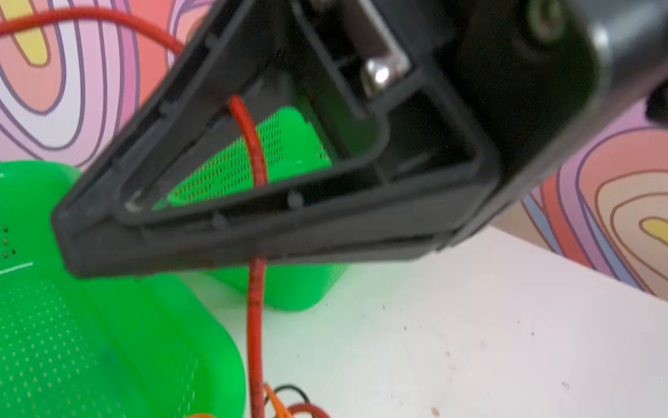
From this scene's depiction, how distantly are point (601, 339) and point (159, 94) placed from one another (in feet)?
1.525

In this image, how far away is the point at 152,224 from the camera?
0.258 feet

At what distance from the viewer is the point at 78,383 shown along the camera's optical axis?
0.296 m

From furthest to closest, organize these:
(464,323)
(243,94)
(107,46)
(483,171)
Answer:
(107,46) → (464,323) → (243,94) → (483,171)

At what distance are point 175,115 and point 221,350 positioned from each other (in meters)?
0.170

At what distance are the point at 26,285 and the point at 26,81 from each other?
18.5cm

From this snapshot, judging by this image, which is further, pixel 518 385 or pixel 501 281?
pixel 501 281

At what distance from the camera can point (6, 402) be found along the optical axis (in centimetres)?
27.6

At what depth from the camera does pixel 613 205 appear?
0.543 m

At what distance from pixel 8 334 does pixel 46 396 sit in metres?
0.082

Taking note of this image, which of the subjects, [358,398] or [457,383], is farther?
[457,383]

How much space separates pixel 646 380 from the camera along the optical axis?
371 mm

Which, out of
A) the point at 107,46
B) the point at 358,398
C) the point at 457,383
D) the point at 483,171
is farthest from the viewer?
the point at 107,46

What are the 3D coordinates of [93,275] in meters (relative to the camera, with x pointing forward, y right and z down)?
(0.079, -0.048, 0.013)

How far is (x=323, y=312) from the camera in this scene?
0.400 m

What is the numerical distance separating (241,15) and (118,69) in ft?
1.488

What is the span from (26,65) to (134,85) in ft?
0.352

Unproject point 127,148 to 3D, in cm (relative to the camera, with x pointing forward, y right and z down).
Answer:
(8.5, -4.3, -1.1)

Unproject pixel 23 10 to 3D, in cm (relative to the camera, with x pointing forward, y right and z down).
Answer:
(38.2, -28.7, -17.1)

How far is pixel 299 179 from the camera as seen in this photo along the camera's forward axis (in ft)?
0.255

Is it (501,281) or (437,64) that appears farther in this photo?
(501,281)

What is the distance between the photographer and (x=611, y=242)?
21.87 inches

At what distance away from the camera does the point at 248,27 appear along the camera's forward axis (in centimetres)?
8.6
